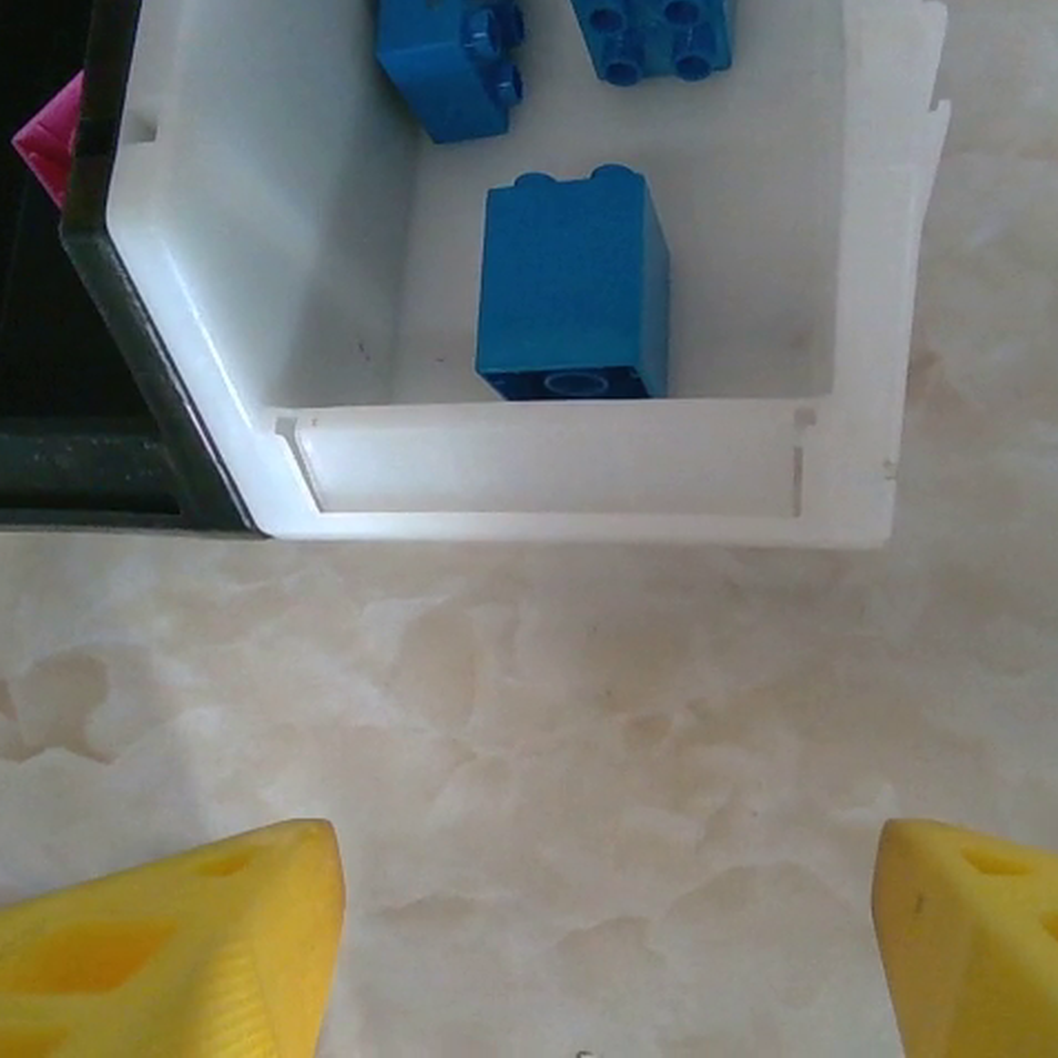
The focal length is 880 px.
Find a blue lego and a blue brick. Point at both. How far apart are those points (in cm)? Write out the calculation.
Blue lego: pixel (442, 43), depth ~ 18.3 cm
Blue brick: pixel (639, 36), depth ~ 19.1 cm
Gap in the image plane ~ 4.3 cm
Depth gap = 19.1 - 18.3 = 0.8 cm
Distance = sqrt(gap in the image plane**2 + depth gap**2) = sqrt(4.3**2 + 0.8**2) = 4.4 cm
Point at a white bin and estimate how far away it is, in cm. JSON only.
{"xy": [296, 231], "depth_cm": 16.7}
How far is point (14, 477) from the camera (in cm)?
18.5
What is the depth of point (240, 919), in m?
0.070
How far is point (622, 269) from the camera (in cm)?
16.1
